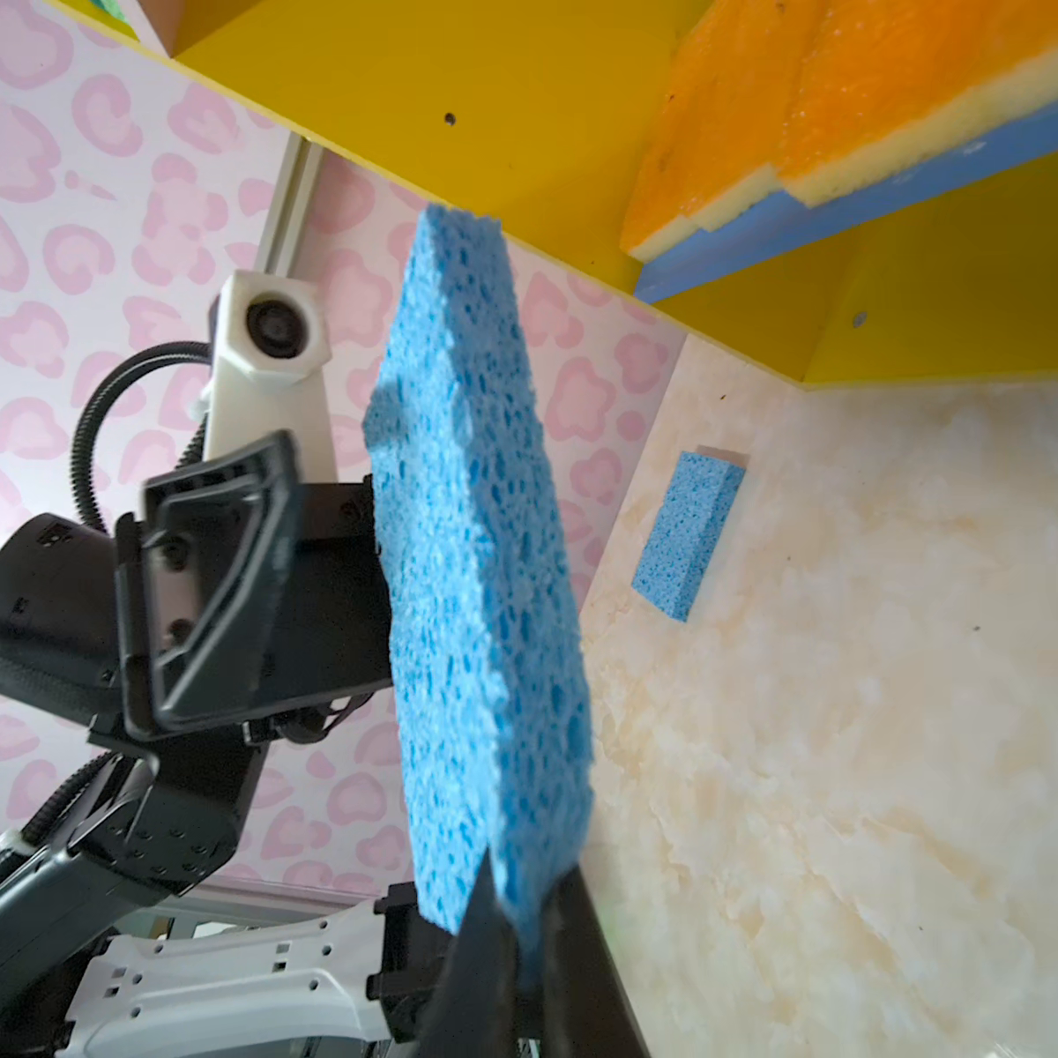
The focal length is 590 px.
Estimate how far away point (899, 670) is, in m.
0.28
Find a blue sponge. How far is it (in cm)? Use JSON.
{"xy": [485, 641], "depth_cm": 8.5}
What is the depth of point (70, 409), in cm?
57.1
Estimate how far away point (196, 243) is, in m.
0.56
